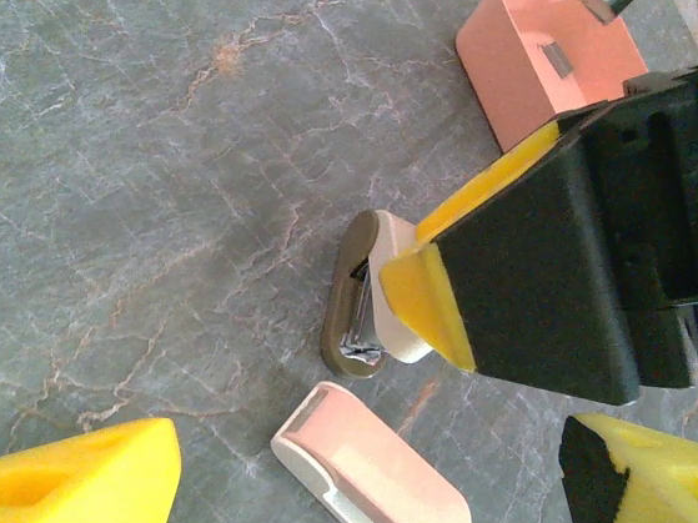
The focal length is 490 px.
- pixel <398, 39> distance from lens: 27.2 centimeters
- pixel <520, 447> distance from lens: 23.0 centimeters
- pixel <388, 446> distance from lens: 15.9 centimeters
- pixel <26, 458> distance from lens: 7.6 centimeters
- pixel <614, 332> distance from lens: 10.1 centimeters
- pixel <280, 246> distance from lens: 19.7 centimeters
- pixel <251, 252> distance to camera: 19.1 centimeters
